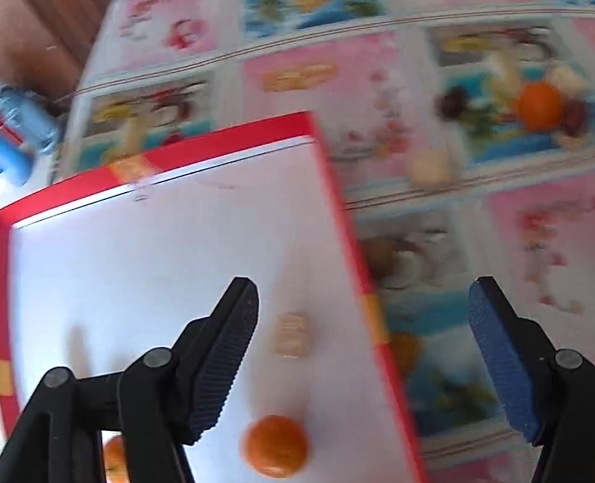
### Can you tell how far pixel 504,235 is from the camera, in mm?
approximately 193 mm

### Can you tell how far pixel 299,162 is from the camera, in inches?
approximately 9.1 in

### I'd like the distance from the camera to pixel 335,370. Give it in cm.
approximately 18.9 cm

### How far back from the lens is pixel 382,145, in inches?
approximately 8.9 in

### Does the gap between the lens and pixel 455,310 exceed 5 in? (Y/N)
Y

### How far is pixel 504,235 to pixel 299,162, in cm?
approximately 13.2 cm

